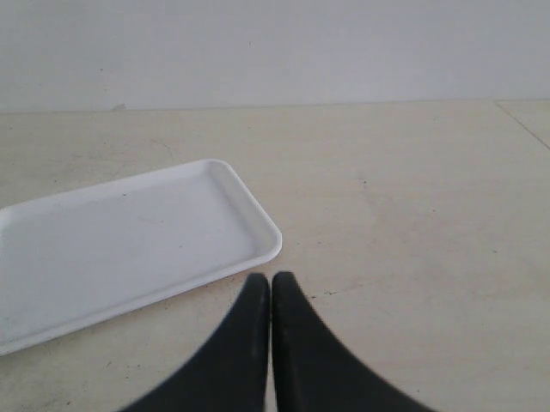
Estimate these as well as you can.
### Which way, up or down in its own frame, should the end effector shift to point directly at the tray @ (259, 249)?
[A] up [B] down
[B]

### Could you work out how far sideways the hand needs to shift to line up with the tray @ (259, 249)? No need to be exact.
left 1 centimeter

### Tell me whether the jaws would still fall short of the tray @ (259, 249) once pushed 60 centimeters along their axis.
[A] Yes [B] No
[B]

